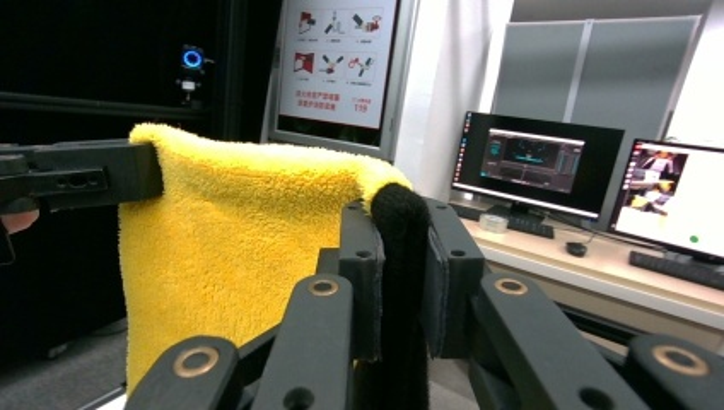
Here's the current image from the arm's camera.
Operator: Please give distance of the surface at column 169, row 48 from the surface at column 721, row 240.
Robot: 1.97 m
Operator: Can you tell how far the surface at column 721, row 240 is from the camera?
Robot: 1.20 m
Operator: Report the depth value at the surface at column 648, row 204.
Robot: 1.30 m
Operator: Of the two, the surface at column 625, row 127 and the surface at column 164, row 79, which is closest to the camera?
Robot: The surface at column 164, row 79
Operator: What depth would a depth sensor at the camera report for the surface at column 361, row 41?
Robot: 1.39 m
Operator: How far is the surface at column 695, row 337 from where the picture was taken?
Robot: 0.99 m
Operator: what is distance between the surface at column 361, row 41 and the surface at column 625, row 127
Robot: 1.14 m
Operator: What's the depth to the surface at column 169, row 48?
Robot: 1.30 m
